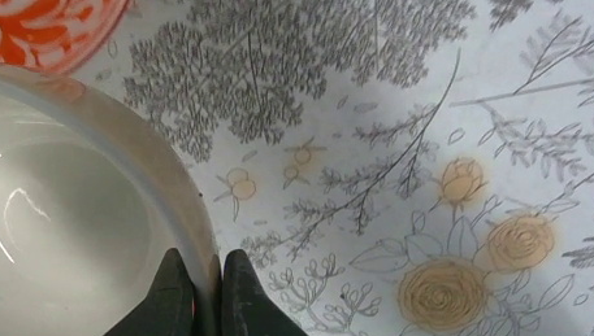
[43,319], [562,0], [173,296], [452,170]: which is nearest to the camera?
[173,296]

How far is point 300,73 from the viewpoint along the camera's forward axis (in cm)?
23.7

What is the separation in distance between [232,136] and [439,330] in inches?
5.32

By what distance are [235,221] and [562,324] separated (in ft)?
0.515

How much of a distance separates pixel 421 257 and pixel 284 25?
0.120 metres

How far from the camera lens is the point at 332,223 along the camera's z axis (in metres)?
0.259

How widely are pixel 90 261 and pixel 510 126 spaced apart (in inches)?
6.86

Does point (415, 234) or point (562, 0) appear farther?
point (415, 234)

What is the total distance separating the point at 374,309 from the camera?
0.895 ft

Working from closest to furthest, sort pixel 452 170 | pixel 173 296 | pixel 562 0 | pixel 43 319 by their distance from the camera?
pixel 173 296 → pixel 43 319 → pixel 562 0 → pixel 452 170

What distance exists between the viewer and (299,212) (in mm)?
257

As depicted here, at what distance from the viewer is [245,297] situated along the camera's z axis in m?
0.104

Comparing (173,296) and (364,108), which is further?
(364,108)

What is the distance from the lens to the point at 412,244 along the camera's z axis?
26.2 centimetres

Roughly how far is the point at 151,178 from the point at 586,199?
8.15 inches

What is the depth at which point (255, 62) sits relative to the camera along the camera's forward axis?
0.236m

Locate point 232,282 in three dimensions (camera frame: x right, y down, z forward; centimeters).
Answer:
(-1.3, 2.3, 11.4)

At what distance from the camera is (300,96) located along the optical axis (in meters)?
0.240

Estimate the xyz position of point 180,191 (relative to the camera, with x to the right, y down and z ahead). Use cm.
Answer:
(-2.6, 0.5, 12.2)

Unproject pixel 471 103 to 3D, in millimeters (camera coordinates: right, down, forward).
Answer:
(69, -26, 241)

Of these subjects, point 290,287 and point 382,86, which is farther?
point 290,287

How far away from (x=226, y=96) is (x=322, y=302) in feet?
0.358

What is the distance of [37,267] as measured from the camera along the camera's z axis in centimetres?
16.5
